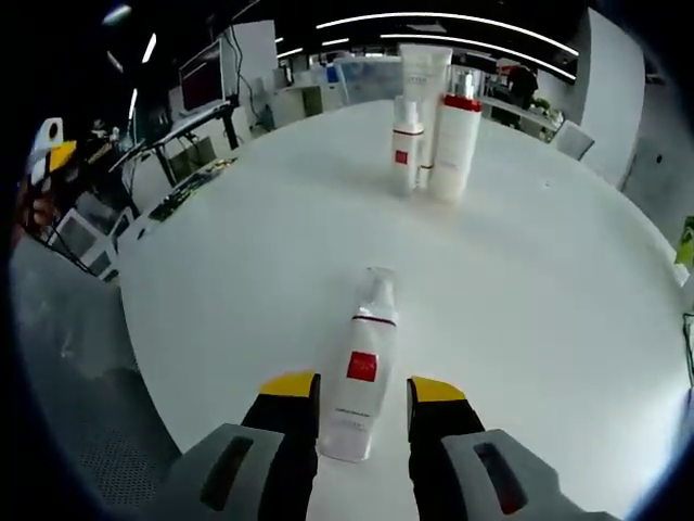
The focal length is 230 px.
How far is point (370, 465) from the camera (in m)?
0.10
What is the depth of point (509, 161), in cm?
37.1
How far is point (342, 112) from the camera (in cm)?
64.1
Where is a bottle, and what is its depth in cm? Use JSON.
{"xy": [356, 375], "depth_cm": 10.8}
